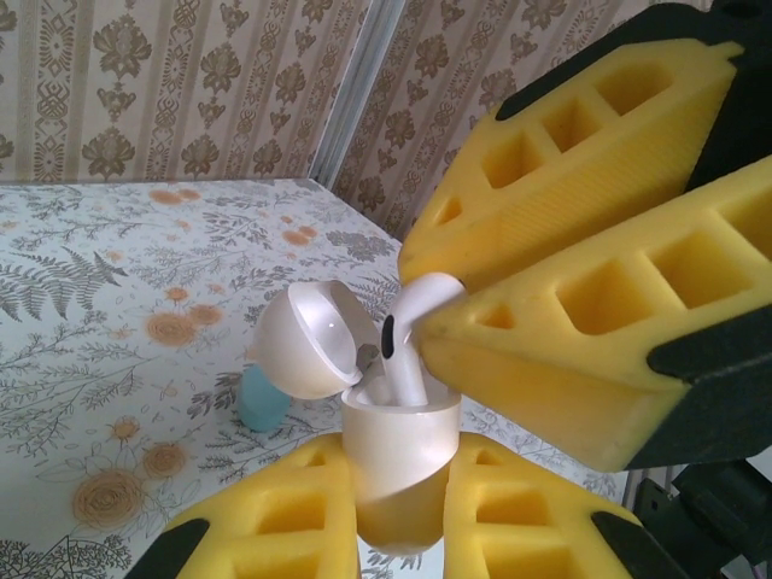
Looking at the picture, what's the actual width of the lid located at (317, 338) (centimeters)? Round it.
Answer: About 2 centimeters.
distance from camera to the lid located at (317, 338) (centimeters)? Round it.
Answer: About 8 centimeters.
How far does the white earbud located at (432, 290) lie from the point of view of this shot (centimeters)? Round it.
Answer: About 9 centimeters.
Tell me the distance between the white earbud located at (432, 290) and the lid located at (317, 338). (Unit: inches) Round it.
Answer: About 1 inch.
